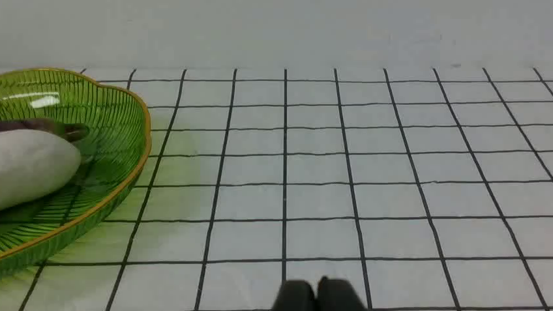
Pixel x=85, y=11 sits 57.3 centimeters from the camera.
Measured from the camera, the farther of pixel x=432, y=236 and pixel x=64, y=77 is pixel x=64, y=77.
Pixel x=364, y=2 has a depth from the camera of 55.4 centimeters.
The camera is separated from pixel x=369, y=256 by 37.1 centimeters.
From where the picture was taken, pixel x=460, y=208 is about 40.8 centimeters away.
